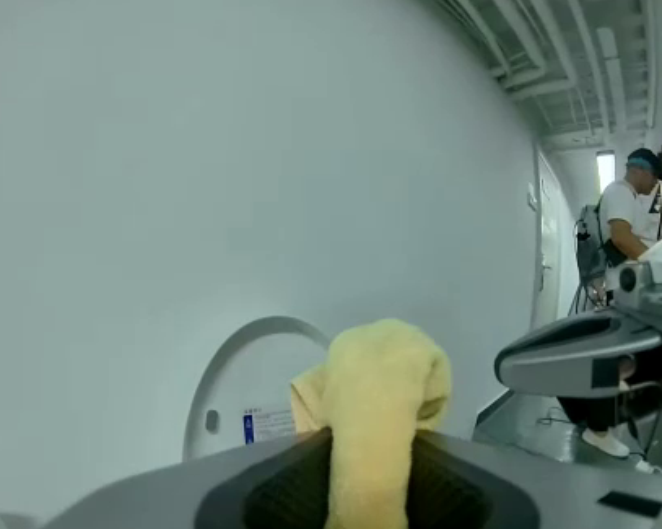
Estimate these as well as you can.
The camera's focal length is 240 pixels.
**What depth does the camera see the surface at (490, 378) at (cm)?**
Around 108.0 centimetres.

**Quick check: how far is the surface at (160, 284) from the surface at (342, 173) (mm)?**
My estimate is 463 millimetres.

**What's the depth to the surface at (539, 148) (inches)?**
I'd estimate 65.9 inches.

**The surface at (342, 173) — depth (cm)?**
Looks like 60.4 centimetres.

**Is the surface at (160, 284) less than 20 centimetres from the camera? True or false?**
false

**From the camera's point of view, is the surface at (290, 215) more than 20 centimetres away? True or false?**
true

